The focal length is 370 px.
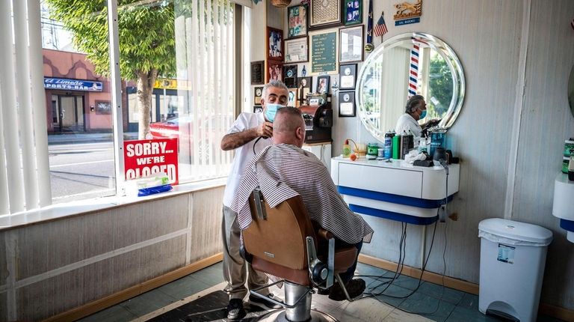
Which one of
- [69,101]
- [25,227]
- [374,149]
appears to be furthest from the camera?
[374,149]

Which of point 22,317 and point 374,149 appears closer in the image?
point 22,317

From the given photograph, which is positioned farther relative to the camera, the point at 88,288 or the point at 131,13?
the point at 131,13

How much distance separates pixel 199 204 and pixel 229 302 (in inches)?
33.5

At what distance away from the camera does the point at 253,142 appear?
2352 millimetres

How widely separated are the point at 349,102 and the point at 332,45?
0.52m

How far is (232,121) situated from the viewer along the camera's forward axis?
11.6 ft

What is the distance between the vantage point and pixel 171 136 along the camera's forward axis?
3.05m

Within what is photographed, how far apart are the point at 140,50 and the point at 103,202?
3.86 ft

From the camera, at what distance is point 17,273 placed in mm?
2041

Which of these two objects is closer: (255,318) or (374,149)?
(255,318)

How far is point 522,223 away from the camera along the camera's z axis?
2400 mm

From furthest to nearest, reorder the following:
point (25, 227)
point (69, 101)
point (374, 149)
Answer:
1. point (374, 149)
2. point (69, 101)
3. point (25, 227)

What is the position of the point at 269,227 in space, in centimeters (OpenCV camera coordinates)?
(-8, 30, 166)

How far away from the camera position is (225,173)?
11.5ft

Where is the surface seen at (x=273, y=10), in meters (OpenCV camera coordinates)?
(-0.12, -1.39, 3.42)

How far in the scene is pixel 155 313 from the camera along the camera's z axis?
7.77 ft

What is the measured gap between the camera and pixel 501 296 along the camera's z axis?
231 cm

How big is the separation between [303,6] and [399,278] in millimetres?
2469

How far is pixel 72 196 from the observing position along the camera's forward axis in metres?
2.49

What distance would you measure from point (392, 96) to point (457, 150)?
645mm

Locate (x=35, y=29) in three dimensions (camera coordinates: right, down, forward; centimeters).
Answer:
(-150, -78, 221)

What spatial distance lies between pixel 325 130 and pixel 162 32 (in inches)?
61.0
